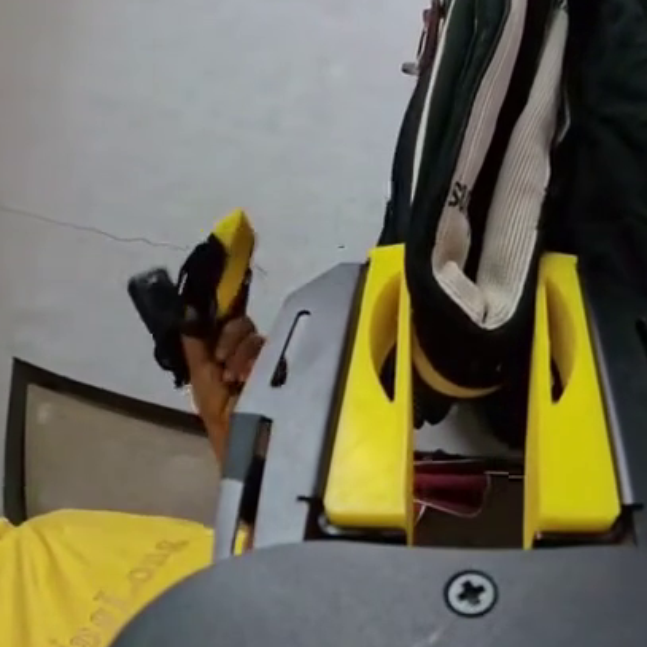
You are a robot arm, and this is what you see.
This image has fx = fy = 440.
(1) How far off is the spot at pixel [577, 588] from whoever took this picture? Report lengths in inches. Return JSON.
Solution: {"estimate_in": 1.7}
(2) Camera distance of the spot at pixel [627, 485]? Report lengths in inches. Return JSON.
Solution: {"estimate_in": 2.2}
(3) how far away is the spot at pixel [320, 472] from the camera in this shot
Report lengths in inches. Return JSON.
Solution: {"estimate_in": 2.8}
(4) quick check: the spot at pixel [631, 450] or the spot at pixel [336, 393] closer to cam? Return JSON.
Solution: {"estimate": "spot at pixel [631, 450]"}
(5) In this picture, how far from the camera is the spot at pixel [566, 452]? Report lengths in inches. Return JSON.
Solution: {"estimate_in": 2.5}
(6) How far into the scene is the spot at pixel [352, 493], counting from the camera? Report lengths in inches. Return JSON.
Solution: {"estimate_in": 2.7}
